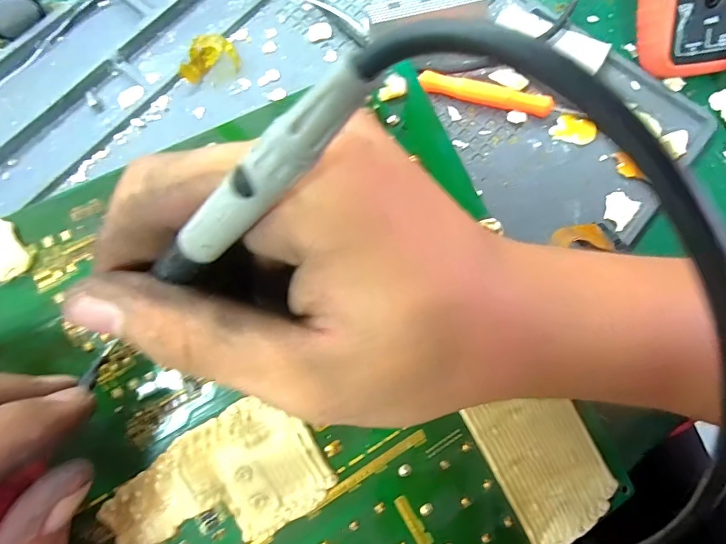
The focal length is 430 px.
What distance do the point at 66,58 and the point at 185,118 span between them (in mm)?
91

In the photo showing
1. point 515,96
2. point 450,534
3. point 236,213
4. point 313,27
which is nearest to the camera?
point 236,213

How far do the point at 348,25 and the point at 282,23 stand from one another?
0.043m

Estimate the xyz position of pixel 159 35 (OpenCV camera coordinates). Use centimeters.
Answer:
(-12.8, -15.1, 27.8)

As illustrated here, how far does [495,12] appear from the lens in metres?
0.267

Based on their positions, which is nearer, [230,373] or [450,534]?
[230,373]

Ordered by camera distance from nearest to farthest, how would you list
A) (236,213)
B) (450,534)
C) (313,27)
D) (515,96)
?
(236,213) < (450,534) < (515,96) < (313,27)

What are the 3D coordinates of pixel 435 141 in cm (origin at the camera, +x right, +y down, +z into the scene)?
(2.9, -5.2, 16.9)

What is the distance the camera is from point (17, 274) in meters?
0.141

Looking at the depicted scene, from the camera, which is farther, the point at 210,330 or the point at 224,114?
the point at 224,114

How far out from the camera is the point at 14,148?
0.260 metres

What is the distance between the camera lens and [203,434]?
0.147 metres

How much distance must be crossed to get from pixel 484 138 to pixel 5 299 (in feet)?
0.760

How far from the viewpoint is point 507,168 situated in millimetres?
245

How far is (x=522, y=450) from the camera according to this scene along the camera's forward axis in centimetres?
16.8

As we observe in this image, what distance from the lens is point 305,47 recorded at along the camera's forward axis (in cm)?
27.0

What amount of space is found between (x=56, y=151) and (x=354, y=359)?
0.834ft

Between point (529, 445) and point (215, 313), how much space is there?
13.7 centimetres

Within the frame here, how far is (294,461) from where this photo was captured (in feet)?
0.500

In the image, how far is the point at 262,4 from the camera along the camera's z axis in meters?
0.279

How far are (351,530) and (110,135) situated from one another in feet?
0.807

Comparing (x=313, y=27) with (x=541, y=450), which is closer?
(x=541, y=450)

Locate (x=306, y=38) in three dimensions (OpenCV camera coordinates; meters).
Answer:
(-0.036, -0.148, 0.272)
